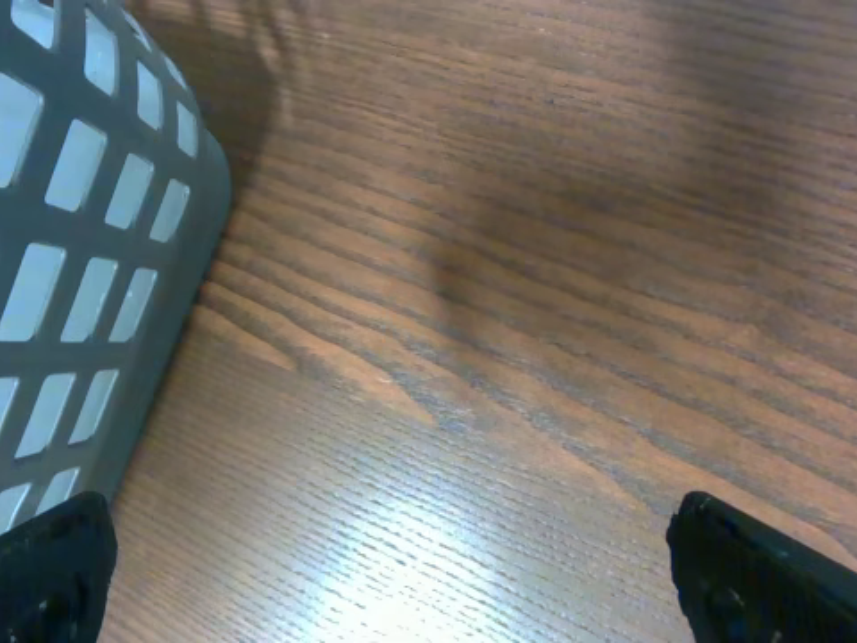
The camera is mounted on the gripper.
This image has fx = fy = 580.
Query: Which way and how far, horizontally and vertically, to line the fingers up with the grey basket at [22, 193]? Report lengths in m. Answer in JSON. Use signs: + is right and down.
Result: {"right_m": -0.078, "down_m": -0.043}
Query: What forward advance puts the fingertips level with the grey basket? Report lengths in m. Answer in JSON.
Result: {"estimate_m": 0.053}
